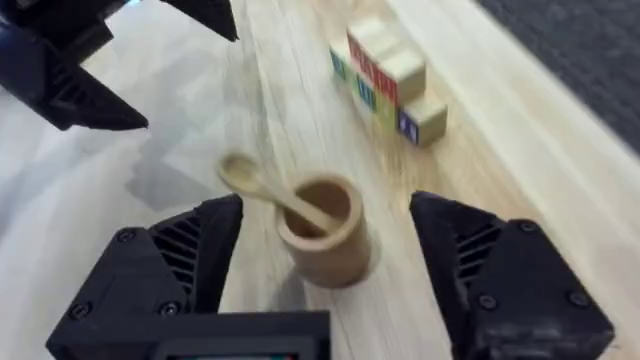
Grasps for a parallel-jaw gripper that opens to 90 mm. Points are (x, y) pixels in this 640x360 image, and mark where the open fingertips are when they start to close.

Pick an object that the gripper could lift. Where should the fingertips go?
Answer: [[345, 91], [414, 50]]

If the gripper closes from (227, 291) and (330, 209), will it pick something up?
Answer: No

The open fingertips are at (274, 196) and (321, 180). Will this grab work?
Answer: No

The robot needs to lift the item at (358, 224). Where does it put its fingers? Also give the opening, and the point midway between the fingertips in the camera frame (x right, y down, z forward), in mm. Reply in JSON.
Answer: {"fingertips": [[231, 207], [369, 208]], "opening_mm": 88, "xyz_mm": [-17, 20, 224]}

